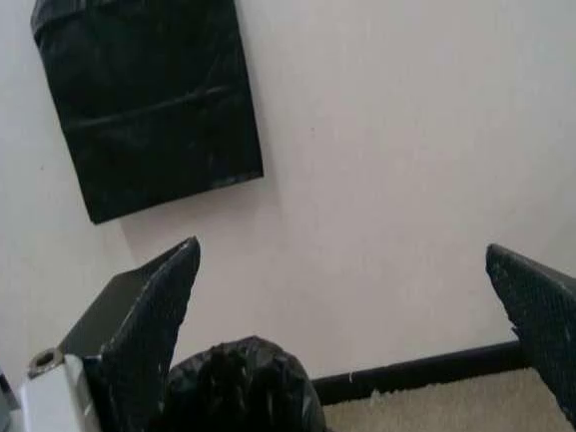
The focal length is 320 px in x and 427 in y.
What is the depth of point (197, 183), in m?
0.538
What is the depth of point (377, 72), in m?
0.497
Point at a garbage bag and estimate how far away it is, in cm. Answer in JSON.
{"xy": [147, 77], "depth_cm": 49.4}
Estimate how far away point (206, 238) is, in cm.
61.6
